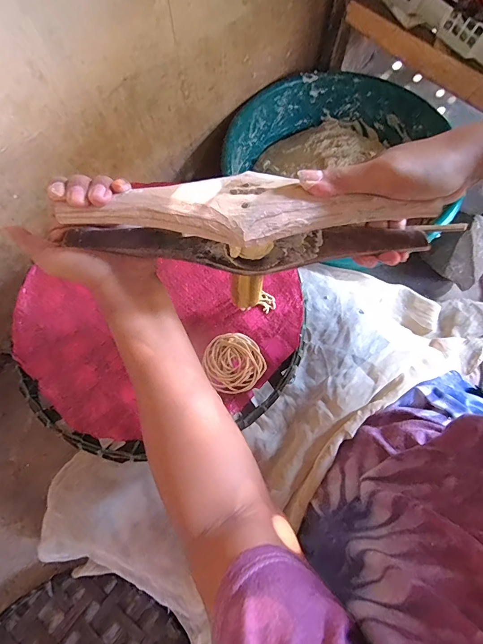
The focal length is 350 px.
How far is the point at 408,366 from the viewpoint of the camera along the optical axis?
0.44 m

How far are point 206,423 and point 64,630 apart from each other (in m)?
0.49

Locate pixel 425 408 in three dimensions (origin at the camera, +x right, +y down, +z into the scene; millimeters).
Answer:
(214, 100, 409)

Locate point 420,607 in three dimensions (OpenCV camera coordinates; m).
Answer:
(0.101, 0.162, 0.199)

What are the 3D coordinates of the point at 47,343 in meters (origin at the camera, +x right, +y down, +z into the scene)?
(-0.230, 0.025, 0.417)

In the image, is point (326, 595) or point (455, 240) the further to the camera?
point (455, 240)

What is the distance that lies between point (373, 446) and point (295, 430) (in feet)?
0.32

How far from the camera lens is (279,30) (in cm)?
62.5

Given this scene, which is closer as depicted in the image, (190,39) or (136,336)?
(136,336)

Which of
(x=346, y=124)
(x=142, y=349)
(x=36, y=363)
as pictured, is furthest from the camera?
(x=346, y=124)

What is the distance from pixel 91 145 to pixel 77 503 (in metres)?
0.50

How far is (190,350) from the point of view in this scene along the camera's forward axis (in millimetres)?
317

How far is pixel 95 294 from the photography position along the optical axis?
300mm

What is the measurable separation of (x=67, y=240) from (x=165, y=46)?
0.37m

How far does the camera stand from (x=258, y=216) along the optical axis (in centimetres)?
26.0

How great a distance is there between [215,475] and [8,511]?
0.51 meters

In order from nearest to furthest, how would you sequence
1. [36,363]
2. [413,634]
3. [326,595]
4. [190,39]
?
1. [413,634]
2. [326,595]
3. [36,363]
4. [190,39]

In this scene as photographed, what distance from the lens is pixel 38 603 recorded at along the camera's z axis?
1.744 ft

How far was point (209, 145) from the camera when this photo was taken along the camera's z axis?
2.281 feet

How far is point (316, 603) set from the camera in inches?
7.91

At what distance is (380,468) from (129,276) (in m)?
0.29

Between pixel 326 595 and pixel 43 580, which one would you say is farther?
pixel 43 580

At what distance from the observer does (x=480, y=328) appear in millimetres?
662
